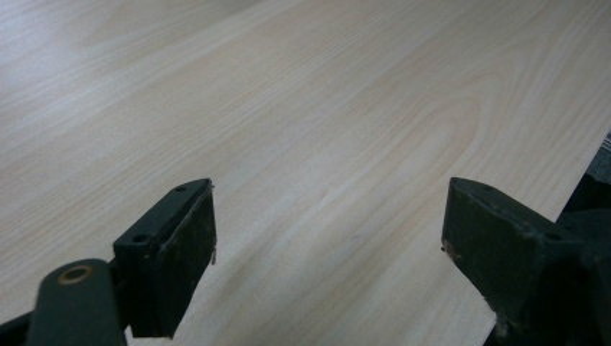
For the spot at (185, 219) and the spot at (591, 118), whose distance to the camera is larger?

spot at (591, 118)

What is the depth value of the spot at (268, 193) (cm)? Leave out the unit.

13.9

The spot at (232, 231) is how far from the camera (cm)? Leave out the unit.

13.0

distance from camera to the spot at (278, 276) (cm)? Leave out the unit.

12.2

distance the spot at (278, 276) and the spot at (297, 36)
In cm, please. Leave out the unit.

14.5

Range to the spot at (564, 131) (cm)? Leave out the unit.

16.9

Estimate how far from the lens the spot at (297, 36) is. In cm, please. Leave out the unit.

19.5

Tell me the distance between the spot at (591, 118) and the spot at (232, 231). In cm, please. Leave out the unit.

20.4

